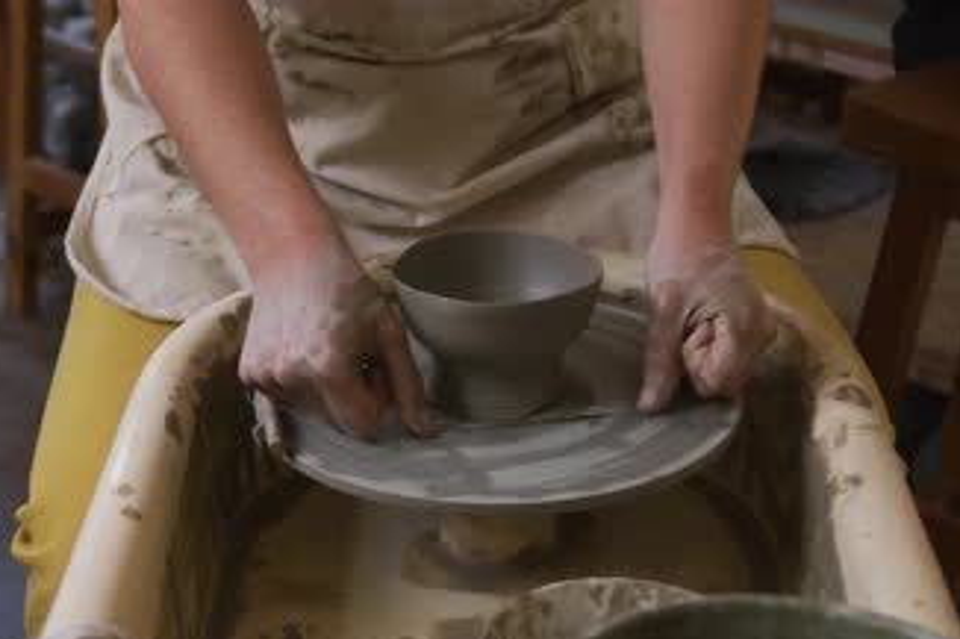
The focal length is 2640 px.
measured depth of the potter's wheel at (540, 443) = 1.68 metres
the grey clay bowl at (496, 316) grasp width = 0.12 metres
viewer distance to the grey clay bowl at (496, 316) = 1.64 metres
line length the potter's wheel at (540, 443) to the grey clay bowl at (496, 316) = 0.09 metres
